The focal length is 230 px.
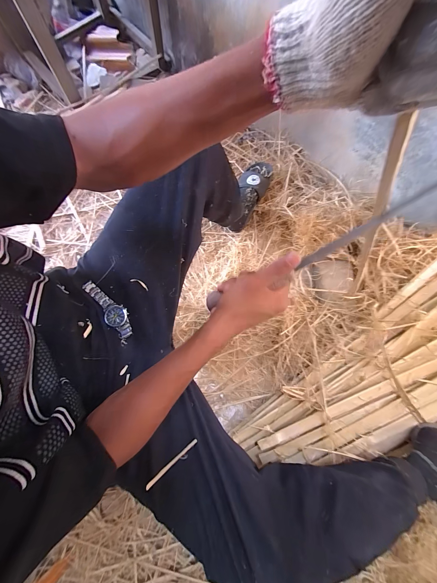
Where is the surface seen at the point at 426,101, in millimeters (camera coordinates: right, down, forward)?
(116, -106, 129)

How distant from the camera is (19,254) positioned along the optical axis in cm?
31.1

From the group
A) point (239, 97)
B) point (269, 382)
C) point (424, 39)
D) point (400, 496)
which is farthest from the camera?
point (269, 382)

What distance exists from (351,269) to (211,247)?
46.6 centimetres

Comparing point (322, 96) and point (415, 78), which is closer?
point (415, 78)

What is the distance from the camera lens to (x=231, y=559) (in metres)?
0.30

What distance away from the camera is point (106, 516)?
600 mm

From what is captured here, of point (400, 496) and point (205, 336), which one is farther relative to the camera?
point (400, 496)

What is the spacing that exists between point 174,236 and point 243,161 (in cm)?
69.0

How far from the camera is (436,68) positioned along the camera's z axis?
111mm

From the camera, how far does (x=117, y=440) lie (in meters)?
0.27

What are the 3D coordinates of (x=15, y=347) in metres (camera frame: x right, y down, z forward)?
(-0.222, 0.061, 0.252)

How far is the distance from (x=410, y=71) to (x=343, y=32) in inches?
1.59

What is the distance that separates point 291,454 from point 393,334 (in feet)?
1.32

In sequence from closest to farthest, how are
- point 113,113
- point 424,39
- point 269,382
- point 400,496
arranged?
point 424,39 < point 113,113 < point 400,496 < point 269,382

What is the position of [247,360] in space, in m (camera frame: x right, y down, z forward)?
(0.090, 0.214, 0.714)

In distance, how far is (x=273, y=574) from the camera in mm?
301

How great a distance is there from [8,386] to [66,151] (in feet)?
0.78

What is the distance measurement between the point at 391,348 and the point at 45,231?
1.16 m

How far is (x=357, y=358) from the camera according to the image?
2.012ft

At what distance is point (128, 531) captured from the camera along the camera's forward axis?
586 millimetres

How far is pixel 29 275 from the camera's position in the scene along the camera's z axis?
309 millimetres
